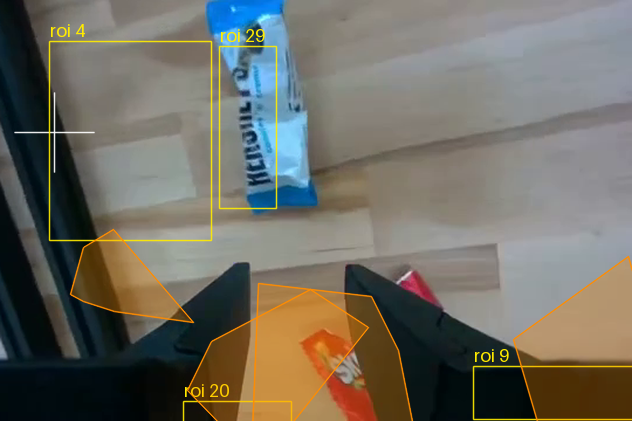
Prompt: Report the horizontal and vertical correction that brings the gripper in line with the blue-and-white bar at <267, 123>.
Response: left: 0.9 cm / up: 3.7 cm

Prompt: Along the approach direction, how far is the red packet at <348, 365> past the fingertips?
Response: 5.0 cm

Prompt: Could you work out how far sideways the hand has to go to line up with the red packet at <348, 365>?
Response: right: 3.0 cm

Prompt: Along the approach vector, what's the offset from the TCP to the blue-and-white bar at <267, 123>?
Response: 6.6 cm

